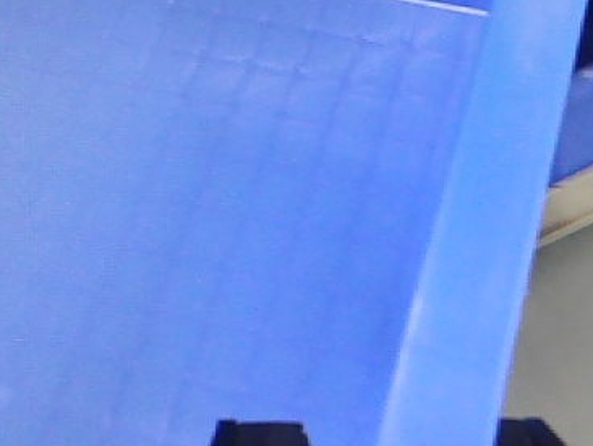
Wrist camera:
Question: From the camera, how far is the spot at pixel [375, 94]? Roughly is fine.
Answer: 0.31m.

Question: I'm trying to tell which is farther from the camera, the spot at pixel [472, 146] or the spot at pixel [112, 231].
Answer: The spot at pixel [112, 231].

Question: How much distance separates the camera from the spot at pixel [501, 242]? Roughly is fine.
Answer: 0.14m.

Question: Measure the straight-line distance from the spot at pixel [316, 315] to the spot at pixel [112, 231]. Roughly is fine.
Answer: 0.08m.

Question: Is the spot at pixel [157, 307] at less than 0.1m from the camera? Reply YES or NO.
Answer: NO.

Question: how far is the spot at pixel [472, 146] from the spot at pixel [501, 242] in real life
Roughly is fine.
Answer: 0.03m.

